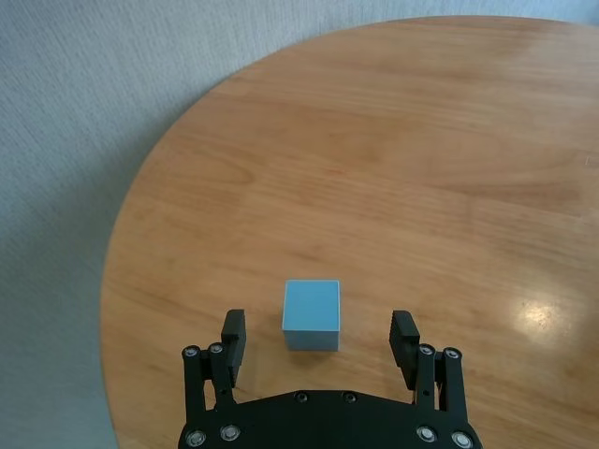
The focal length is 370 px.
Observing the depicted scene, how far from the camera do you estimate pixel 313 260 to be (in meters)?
0.25

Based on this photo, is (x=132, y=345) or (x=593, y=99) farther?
(x=593, y=99)

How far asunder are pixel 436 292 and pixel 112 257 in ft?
0.75

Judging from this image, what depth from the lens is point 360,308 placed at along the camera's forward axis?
0.23 meters

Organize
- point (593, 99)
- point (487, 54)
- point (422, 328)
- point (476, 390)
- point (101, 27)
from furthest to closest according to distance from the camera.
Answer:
point (487, 54) > point (593, 99) > point (101, 27) > point (422, 328) > point (476, 390)

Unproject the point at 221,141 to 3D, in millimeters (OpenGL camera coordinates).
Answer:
(-69, 81, -342)

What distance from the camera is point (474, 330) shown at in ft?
0.70

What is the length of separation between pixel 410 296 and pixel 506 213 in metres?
0.10

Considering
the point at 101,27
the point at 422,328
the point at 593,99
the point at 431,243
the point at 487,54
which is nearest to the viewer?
the point at 422,328

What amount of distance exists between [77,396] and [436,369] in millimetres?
600

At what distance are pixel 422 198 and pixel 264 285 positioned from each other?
0.14 meters

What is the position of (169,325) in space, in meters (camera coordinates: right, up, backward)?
(-0.079, -0.061, -0.232)

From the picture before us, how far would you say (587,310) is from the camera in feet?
0.70

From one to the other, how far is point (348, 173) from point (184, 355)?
0.21 metres

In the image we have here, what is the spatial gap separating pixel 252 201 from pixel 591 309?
23.3 centimetres

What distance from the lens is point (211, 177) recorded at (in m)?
0.31

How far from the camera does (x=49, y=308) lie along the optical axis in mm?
433

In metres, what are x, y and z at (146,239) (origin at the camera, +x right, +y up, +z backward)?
(-0.112, -0.009, -0.277)

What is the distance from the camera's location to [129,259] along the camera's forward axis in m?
0.27

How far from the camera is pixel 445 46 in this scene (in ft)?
1.35

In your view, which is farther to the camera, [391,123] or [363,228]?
[391,123]

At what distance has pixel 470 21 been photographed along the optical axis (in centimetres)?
43.9

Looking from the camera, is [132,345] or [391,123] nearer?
[132,345]
